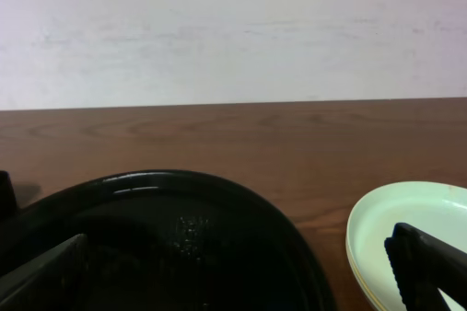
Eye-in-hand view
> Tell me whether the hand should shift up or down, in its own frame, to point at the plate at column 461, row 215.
Down
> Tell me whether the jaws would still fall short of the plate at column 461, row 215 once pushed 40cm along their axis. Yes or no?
No
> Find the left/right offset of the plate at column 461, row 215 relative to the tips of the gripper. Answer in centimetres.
Right by 23.2cm
